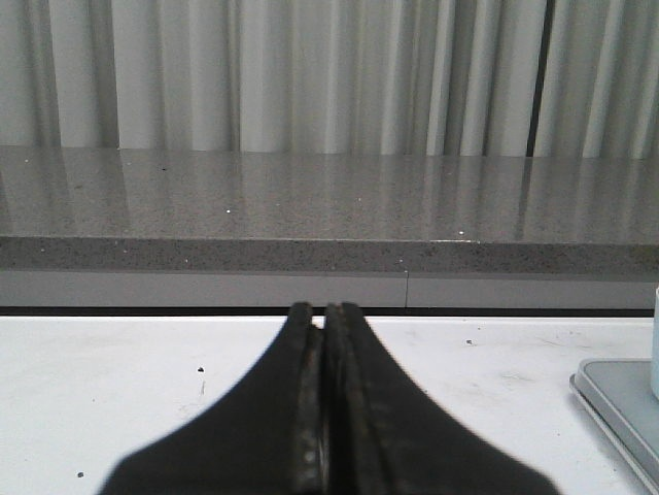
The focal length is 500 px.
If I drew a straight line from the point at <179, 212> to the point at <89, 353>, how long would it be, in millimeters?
214 mm
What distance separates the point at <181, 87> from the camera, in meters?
1.132 m
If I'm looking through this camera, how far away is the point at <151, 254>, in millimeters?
574 mm
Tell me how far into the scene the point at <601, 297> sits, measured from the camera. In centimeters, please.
61.5 cm
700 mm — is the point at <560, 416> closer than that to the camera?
yes
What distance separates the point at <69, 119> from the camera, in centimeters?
112.7 cm
